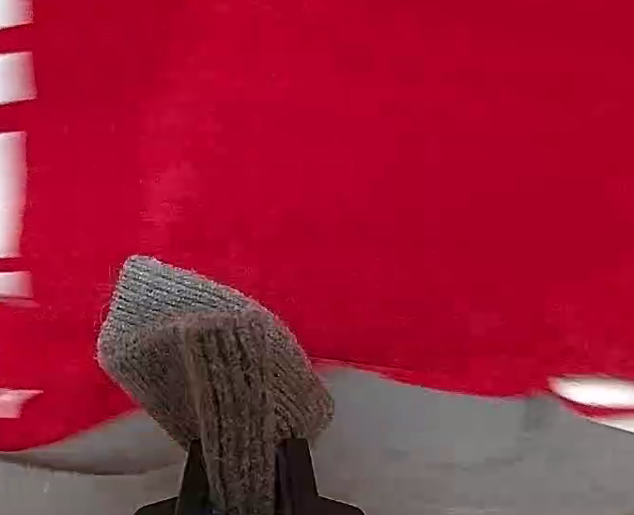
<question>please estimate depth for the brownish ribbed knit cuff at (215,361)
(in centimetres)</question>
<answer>10.3 centimeters</answer>
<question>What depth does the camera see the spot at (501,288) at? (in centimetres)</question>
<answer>31.6 centimeters</answer>
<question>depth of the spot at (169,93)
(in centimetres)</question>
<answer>31.3 centimeters</answer>
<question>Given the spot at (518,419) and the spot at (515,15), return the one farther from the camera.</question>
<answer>The spot at (518,419)</answer>
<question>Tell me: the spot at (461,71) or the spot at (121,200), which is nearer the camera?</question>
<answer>The spot at (461,71)</answer>
